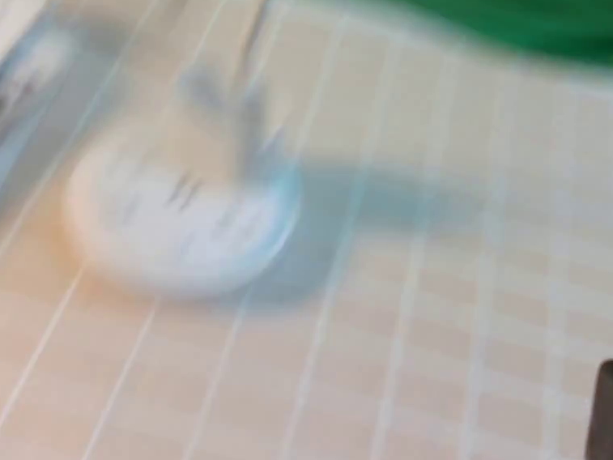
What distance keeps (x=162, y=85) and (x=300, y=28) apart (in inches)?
5.06

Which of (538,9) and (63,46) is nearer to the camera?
(63,46)

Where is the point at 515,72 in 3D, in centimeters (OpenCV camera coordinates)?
(17.5, -13.2, 60.1)

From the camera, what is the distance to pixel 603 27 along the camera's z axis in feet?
1.955

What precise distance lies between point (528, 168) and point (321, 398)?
24.5cm

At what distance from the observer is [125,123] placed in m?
0.522

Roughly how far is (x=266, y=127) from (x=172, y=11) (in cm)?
22.1

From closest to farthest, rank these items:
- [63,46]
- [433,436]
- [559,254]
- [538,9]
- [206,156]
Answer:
1. [433,436]
2. [206,156]
3. [559,254]
4. [63,46]
5. [538,9]

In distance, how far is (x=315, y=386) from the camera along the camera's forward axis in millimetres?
424

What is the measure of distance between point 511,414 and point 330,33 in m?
0.338

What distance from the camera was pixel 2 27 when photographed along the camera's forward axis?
1.656 feet

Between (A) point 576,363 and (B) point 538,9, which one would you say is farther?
(B) point 538,9

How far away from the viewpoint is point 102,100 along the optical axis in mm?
533

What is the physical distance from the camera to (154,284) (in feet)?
1.378

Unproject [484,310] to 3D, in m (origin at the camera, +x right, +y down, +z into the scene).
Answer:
(0.114, 0.052, 0.464)

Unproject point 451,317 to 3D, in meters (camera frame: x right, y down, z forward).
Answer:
(0.092, 0.056, 0.459)

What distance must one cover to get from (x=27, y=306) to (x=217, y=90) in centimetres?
16.4

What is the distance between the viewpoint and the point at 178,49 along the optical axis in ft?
1.878

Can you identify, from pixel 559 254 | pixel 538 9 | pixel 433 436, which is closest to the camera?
pixel 433 436

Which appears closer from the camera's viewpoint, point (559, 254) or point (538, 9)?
point (559, 254)

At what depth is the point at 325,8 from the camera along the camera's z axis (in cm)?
62.0

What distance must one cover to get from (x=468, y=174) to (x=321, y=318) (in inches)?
6.53

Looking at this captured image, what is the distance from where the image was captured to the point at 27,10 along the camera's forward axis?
517 millimetres
